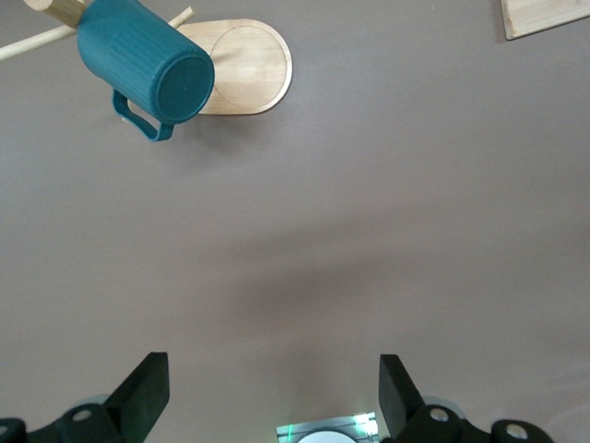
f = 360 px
shallower of pixel (324, 311) and the cup near (148, 69): cup near (148, 69)
depth to pixel (261, 277) (centimeters): 62.5
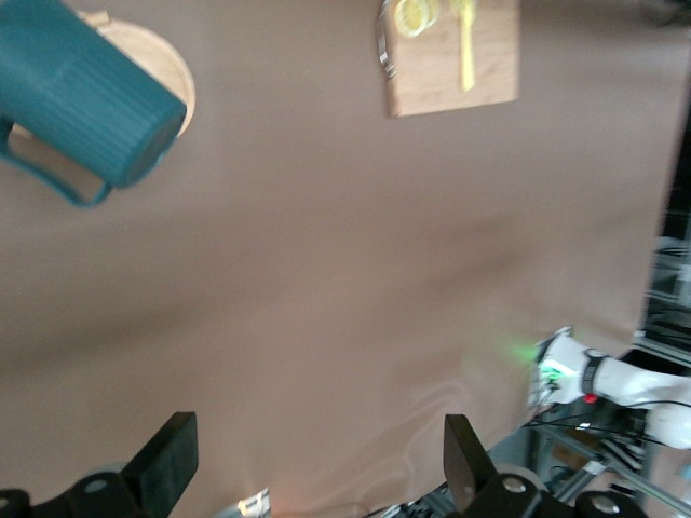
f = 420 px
shallower of the cup near (86, 103) and pixel (542, 411): cup near (86, 103)
depth to pixel (429, 323) (centimeters): 88.4
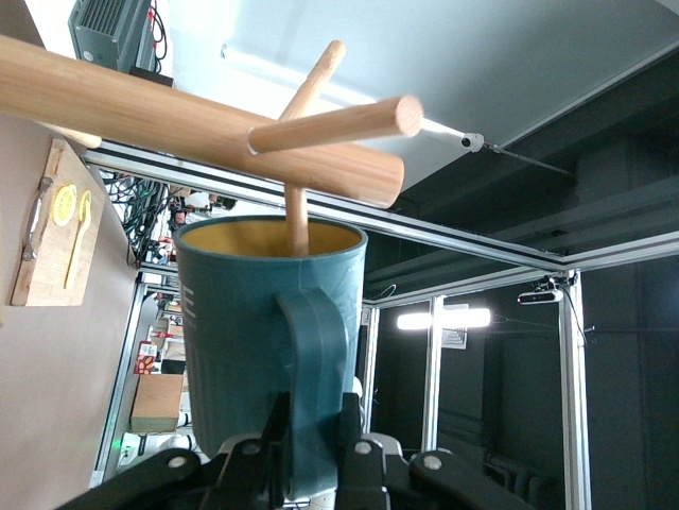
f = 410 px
shallower of pixel (229, 470) and the rack near (160, 107): pixel (229, 470)
depth to the cup near (243, 340) (centimeters): 13.9
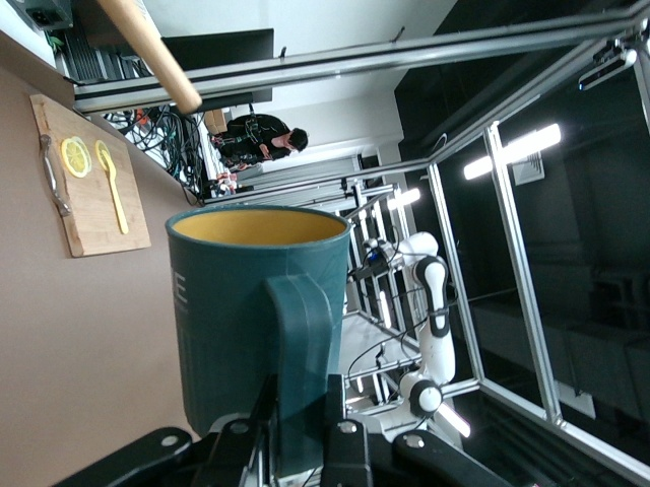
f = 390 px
shallower of pixel (132, 270) and the cup near (245, 316): cup near (245, 316)
depth to pixel (70, 368) (centimeters): 50.6
